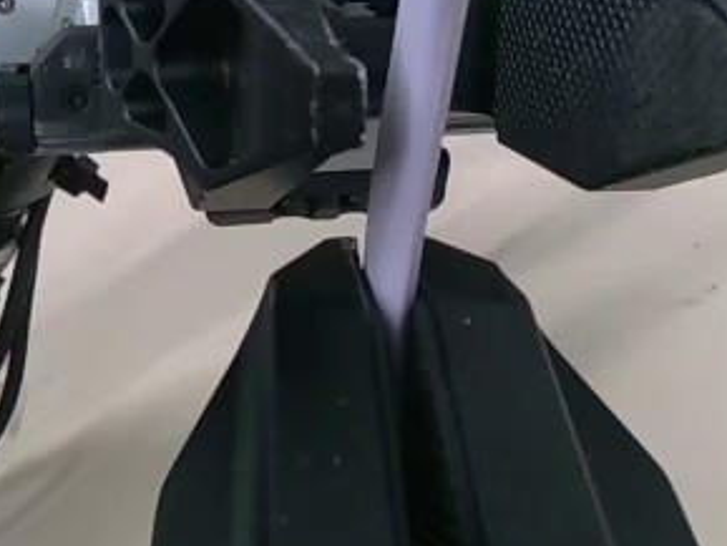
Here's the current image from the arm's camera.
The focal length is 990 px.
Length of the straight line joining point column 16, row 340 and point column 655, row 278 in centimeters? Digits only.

21.5

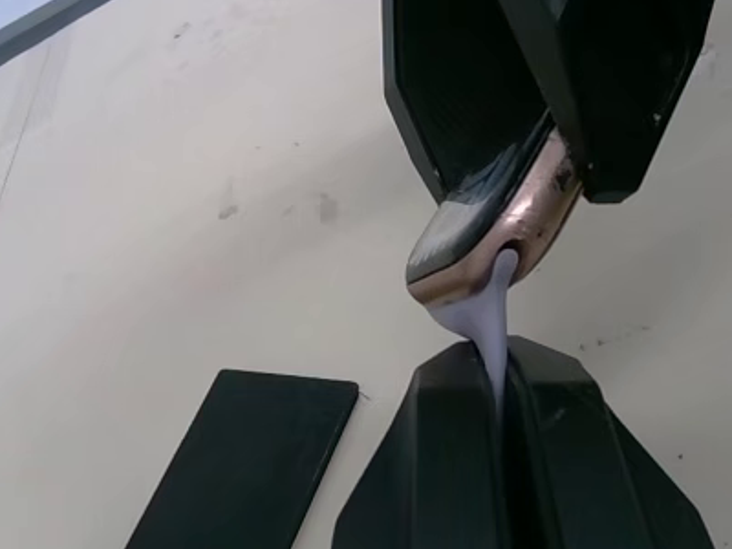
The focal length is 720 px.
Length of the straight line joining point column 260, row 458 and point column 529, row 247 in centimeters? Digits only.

15.0

